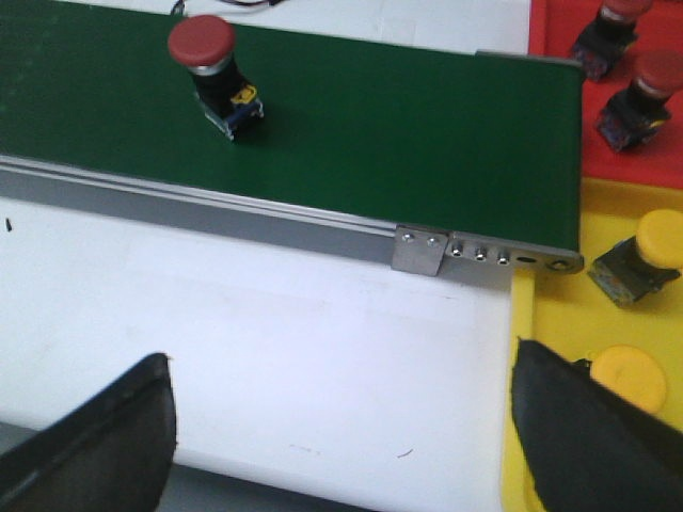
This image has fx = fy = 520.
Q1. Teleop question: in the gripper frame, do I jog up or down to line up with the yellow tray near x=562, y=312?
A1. down

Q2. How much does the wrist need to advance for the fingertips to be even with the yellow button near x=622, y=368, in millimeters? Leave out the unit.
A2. 141

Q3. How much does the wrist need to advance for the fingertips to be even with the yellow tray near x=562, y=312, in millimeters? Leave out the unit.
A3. 232

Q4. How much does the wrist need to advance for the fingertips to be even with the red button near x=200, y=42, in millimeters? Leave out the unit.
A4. 225

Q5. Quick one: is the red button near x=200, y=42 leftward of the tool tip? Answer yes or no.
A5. yes

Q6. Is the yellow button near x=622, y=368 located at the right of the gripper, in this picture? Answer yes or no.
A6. yes

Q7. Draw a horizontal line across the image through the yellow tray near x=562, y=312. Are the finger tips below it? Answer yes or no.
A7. yes

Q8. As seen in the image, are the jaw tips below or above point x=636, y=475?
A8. above

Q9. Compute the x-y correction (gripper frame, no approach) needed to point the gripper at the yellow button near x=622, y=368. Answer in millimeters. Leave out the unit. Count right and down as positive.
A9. 145, 88

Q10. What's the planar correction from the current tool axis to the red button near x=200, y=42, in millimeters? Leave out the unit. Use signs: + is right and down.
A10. -84, -73

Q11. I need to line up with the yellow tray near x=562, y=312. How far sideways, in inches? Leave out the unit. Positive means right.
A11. 6.0

